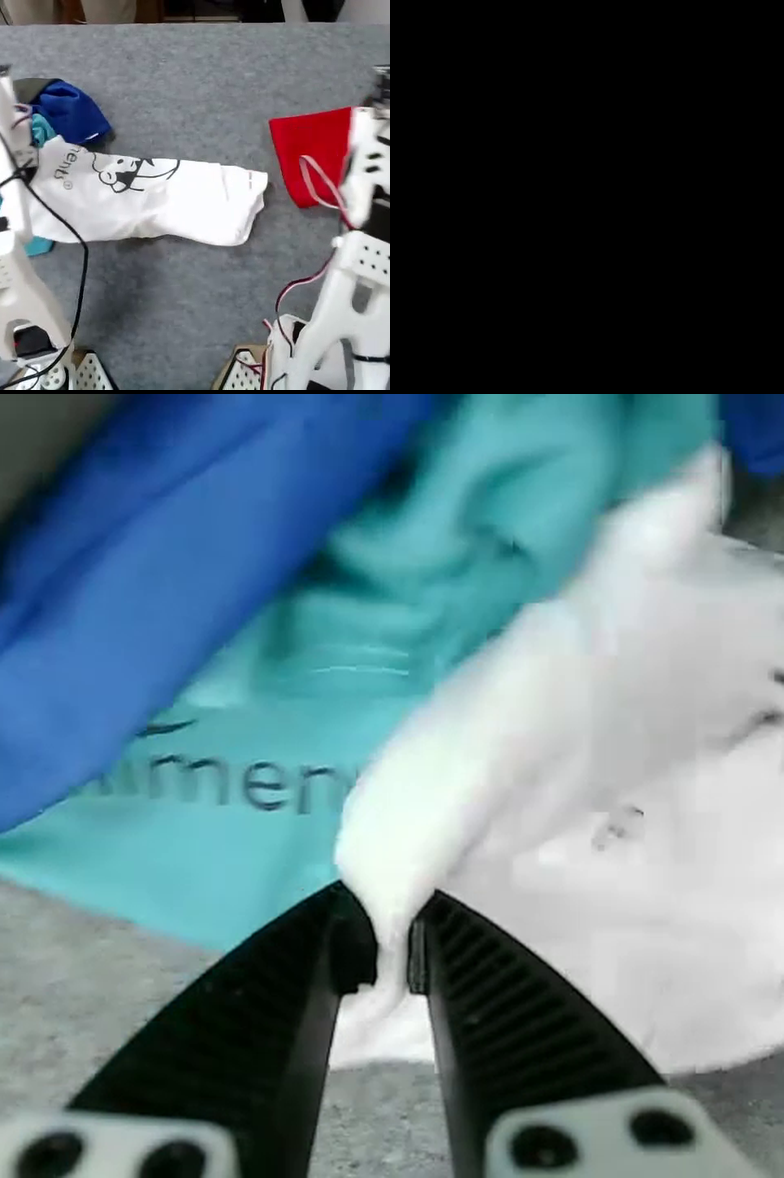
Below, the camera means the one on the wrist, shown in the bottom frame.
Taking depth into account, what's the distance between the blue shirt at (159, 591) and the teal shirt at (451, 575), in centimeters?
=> About 4.7 centimeters apart.
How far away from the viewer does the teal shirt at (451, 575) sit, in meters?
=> Roughly 0.125 meters from the viewpoint.
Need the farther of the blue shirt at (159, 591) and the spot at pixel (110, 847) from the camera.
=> It's the spot at pixel (110, 847).
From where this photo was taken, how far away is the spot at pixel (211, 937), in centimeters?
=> 20.6 centimeters.
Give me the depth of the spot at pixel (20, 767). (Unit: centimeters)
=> That's 14.2 centimeters.
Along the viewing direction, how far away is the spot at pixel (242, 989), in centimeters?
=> 10.0 centimeters from the camera.
